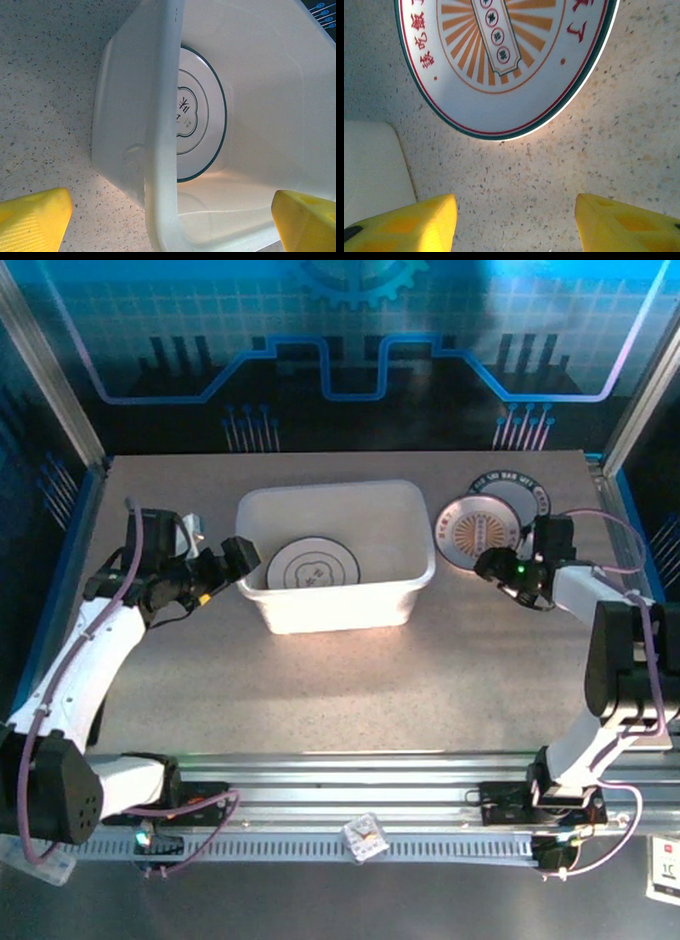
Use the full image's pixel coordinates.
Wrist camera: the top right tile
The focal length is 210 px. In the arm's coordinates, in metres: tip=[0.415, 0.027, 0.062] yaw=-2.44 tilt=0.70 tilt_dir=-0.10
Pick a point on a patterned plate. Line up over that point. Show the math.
Patterned plate: pixel (506, 62)
Spot straight below the gripper: (553, 181)
Error right in the picture ≈ -0.027 m
Error up in the picture ≈ 0.079 m
Picture right, in the arm's axes = (cos(yaw), sin(yaw)) = (cos(-2.44), sin(-2.44)) = (-0.764, -0.645)
Picture up, in the arm's axes = (-sin(yaw), cos(yaw)) = (0.645, -0.764)
Move = error right · picture right + error up · picture up = -0.027 · (-0.764, -0.645) + 0.079 · (0.645, -0.764) = (0.072, -0.043) m
Goal = tip + move = (0.415, 0.027) + (0.072, -0.043) = (0.487, -0.016) m
Length of the move = √(0.072² + (-0.043)²) = 0.084 m
Already lined up (within 0.02 m)? 0.084 ≥ 0.02, so no
